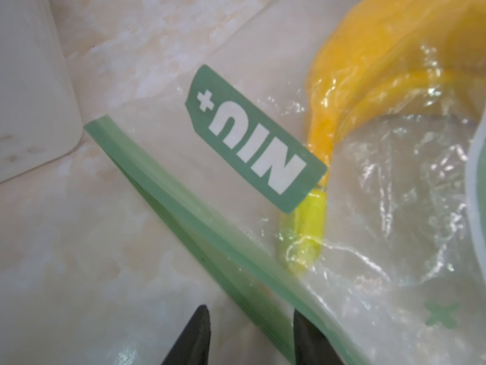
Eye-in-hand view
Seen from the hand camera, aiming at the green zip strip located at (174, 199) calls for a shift up.
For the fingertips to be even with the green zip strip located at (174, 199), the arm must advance 47 millimeters.
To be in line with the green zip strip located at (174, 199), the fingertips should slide 43 millimeters to the left.
